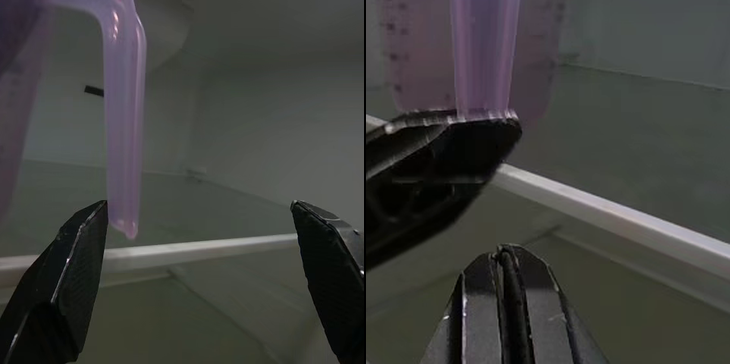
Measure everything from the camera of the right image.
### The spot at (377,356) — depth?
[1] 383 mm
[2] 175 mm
[1]

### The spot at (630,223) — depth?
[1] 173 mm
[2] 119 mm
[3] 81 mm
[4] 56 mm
[1]

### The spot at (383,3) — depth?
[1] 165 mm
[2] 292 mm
[2]

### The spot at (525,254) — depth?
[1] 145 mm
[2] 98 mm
[2]

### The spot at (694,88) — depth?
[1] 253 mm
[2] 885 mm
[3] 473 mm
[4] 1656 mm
[3]

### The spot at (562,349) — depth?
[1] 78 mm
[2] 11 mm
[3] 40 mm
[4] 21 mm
[1]

